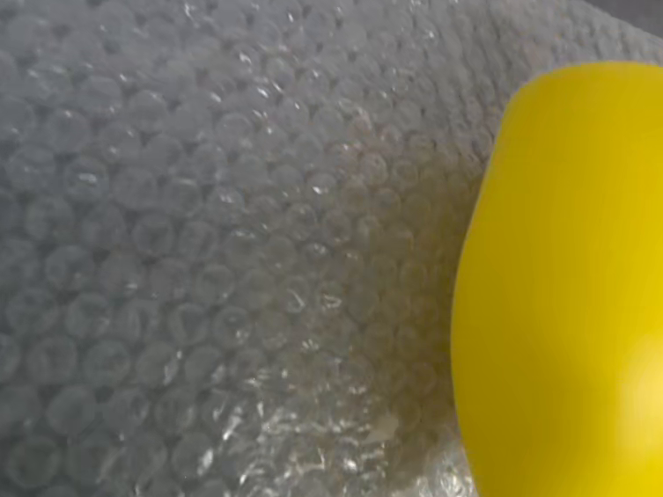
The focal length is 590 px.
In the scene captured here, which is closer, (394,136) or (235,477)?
(235,477)

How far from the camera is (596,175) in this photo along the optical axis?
108mm

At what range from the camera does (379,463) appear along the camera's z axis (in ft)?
0.538

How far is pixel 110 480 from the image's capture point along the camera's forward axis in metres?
0.139

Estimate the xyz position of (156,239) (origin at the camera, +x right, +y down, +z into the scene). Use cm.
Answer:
(-3.8, -0.2, 14.6)

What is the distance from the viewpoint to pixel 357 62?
0.562 ft

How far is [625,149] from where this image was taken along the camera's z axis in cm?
10.7

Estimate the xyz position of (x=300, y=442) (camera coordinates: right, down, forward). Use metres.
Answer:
(-0.006, 0.045, 0.156)

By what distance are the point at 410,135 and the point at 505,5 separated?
0.065 m

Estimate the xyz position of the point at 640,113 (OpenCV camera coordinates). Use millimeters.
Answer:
(62, -26, 109)

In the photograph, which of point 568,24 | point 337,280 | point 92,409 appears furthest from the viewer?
point 568,24

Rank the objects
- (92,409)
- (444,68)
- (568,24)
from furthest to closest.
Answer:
1. (568,24)
2. (444,68)
3. (92,409)

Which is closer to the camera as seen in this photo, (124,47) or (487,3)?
(124,47)

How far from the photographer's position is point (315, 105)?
16.5 centimetres

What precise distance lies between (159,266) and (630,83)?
0.365 ft

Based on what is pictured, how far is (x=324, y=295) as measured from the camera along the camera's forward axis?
0.162m

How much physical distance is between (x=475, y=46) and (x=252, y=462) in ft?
0.445

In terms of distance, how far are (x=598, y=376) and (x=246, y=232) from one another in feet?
0.296

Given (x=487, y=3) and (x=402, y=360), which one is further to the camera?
(x=487, y=3)

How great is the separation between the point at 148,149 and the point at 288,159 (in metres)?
0.033

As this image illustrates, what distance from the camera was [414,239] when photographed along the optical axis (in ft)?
0.571

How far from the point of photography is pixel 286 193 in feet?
0.523
